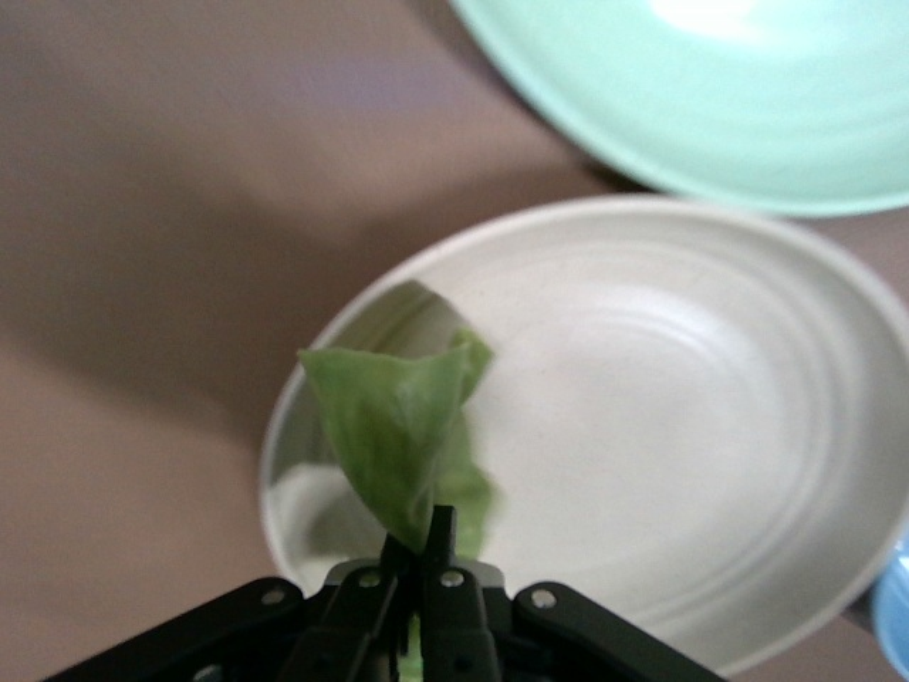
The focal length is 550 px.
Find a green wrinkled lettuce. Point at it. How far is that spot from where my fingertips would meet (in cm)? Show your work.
Where the fingertips would meet: at (424, 555), depth ~ 16.4 cm
Green wrinkled lettuce: at (389, 411), depth ~ 12.6 cm
Ahead = object depth - fingertip depth = 12.6 - 16.4 = -3.8 cm
Right of the fingertips ~ -0.5 cm
Down from the fingertips ~ -4.8 cm
Total distance = sqrt(ahead**2 + right**2 + down**2) = sqrt((-3.8)**2 + (-0.5)**2 + (-4.8)**2) = 6.1 cm
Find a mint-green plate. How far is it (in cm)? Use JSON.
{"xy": [764, 105], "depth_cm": 13.3}
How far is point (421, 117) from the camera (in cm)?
13.8
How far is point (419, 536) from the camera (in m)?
0.134
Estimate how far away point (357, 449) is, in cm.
13.1
